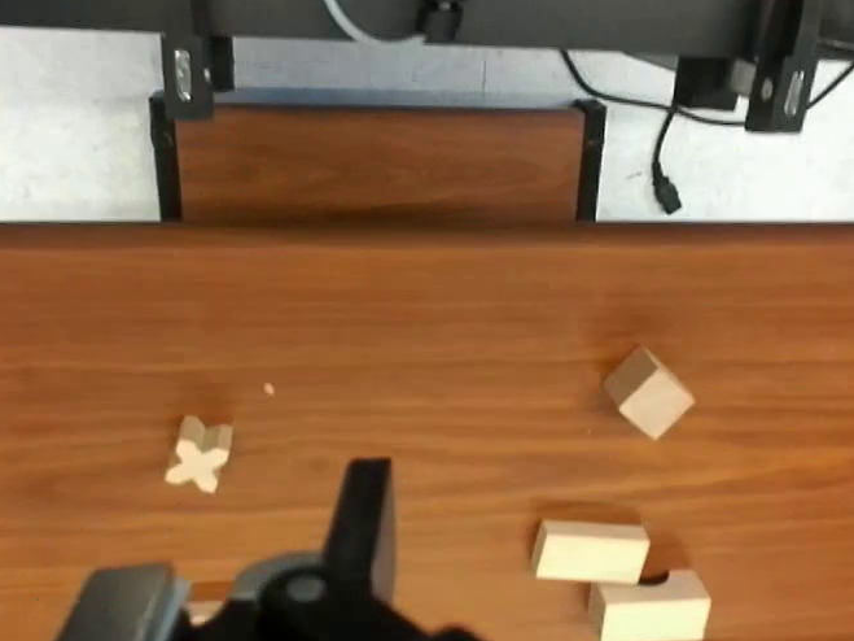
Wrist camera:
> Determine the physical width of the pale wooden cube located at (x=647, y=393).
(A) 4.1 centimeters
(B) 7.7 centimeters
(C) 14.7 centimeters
(A)
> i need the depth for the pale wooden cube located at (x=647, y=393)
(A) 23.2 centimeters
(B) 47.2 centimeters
(B)
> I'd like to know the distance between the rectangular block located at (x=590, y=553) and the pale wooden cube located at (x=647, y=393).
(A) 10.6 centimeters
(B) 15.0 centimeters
(A)
